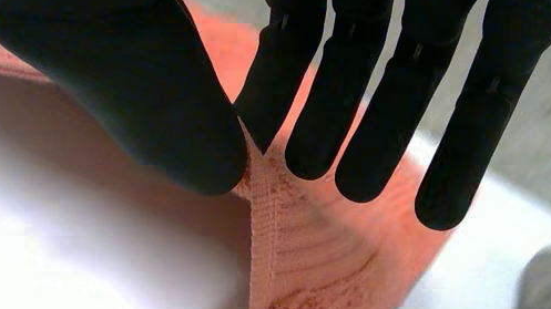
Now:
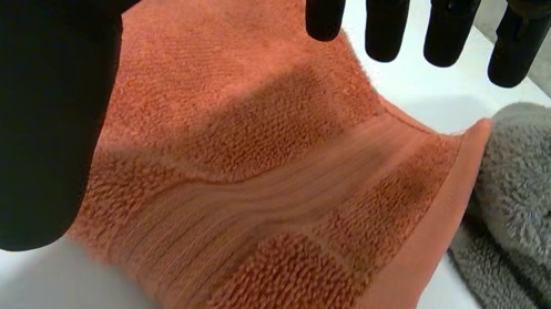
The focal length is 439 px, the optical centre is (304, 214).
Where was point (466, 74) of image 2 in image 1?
[484, 223]
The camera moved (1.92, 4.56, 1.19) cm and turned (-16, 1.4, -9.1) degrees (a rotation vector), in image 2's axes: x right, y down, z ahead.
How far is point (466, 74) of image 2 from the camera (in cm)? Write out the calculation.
Match in image 1: (484, 223)
Lens distortion: small
With the camera's turn undone = (484, 223) rotated by (16, -1.4, 9.1) degrees = (482, 127)
Shift in y = 127 - 74 = 53 px
Pixels from centre = 127 - 214 = -87 px
Depth = (focal length × move down - pixels from centre × move ahead) / shift = (439 × 4.56 - (-87) × 1.19) / 53 = (2001.84 - (-103.53)) / 53 = 2105.37 / 53 = 39.7 cm
